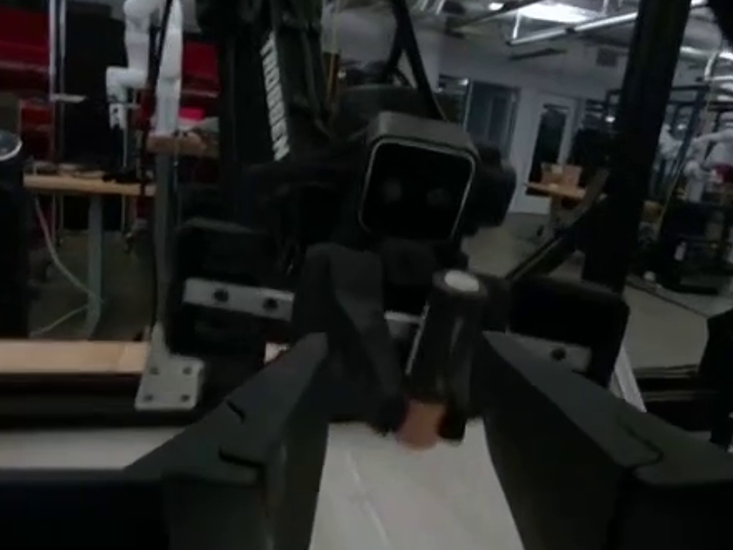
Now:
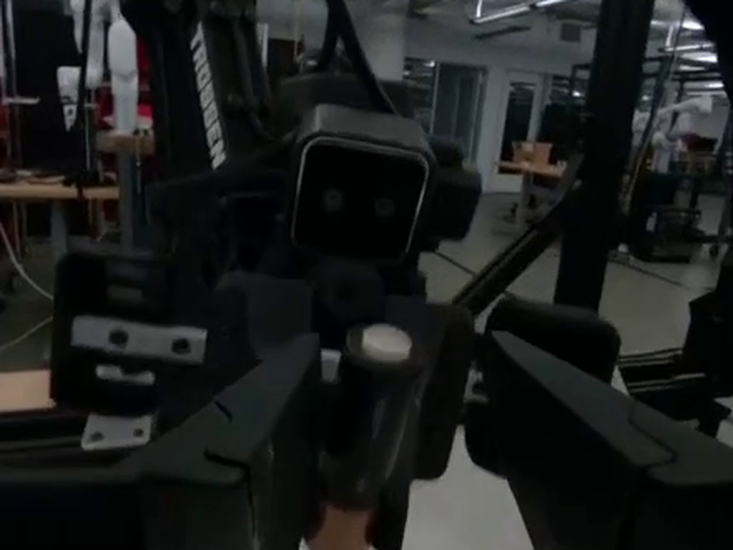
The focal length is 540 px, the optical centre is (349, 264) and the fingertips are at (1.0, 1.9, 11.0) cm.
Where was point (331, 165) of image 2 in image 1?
[394, 161]
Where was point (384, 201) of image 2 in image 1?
[437, 191]
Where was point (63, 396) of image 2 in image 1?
[176, 341]
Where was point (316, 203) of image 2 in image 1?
[378, 192]
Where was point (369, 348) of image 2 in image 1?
[450, 281]
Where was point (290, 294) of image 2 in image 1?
[367, 262]
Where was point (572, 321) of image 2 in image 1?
[588, 292]
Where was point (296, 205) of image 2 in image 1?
[365, 192]
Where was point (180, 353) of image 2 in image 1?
[270, 310]
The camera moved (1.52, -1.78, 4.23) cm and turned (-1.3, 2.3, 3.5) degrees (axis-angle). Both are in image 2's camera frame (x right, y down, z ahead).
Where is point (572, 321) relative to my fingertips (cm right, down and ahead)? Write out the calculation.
In image 1: (588, 292)
Lens distortion: small
Corrected for the turn = (588, 292) rotated by (1.3, -2.3, -3.5) degrees = (563, 266)
Shift in y = 266 − 321 = -55 px
Pixels from centre = 266 − 264 = 2 px
Depth = (focal length × move down − pixels from centre × move ahead) ÷ shift = (540 × (-1.78) − 2 × 4.23) ÷ (-55) = (-961.2 − 8.46) ÷ (-55) = -969.66 ÷ (-55) = 17.6 cm
Right of the camera = (x − centre x) × depth ÷ focal length = (572 − 349) × 17.6 ÷ 540 = 7.3 cm
Down from the camera = (y − centre y) × depth ÷ focal length = (321 − 264) × 17.6 ÷ 540 = 1.9 cm
From the fingertips = (right, down, depth) − fingertips = (7.3, 1.9, 17.6) − (1.0, 1.9, 11.0) = (6.3, 0.0, 6.6) cm
Would closing now pinch that exact spot? no
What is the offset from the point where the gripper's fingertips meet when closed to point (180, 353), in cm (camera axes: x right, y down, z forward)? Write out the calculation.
In image 1: (270, 310)
Lens distortion: small
Corrected for the turn = (270, 310) rotated by (1.3, -2.3, -3.5) degrees = (250, 303)
Shift in x = 250 − 180 = 70 px
Pixels from centre = 250 − 349 = -99 px
Depth = (focal length × move right − pixels from centre × move ahead) ÷ shift = (540 × 1.52 − (-99) × 4.23) ÷ 70 = (820.8 − (-418.77)) ÷ 70 = 1239.57 ÷ 70 = 17.7 cm
Right of the camera = (x − centre x) × depth ÷ focal length = (180 − 349) × 17.7 ÷ 540 = -5.5 cm
Down from the camera = (y − centre y) × depth ÷ focal length = (353 − 264) × 17.7 ÷ 540 = 2.9 cm
From the fingertips = (right, down, depth) − fingertips = (-5.5, 2.9, 17.7) − (1.0, 1.9, 11.0) = (-6.5, 1.0, 6.7) cm
Would closing now pinch that exact spot? no
